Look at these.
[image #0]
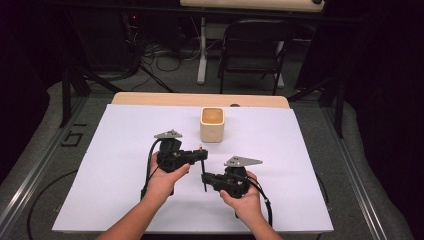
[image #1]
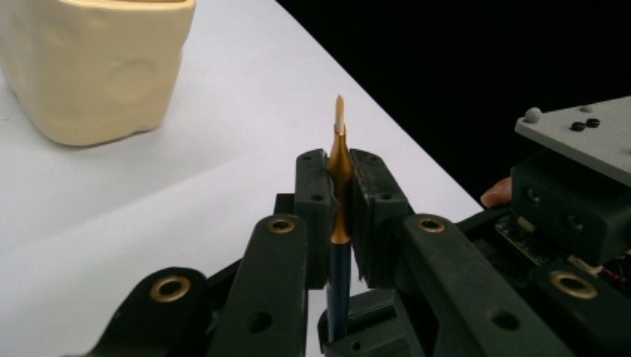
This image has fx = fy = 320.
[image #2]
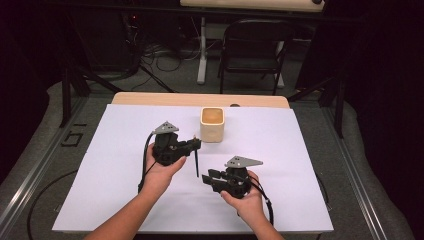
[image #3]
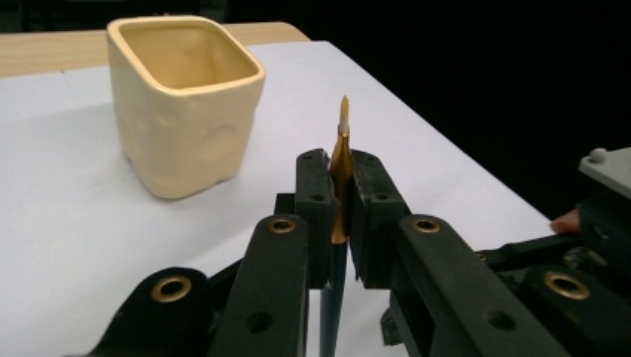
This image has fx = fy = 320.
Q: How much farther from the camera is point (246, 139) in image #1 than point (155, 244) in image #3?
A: 74 mm.
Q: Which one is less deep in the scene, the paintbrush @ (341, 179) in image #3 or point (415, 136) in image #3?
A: The paintbrush @ (341, 179) in image #3.
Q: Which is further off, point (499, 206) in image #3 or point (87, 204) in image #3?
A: Point (499, 206) in image #3.
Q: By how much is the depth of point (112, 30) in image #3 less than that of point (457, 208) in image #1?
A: 227 mm.
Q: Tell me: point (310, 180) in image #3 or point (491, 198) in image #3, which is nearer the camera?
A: Point (310, 180) in image #3.
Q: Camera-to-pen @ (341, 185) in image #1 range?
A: 103 mm.
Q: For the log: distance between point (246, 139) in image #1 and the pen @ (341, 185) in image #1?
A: 218 mm.
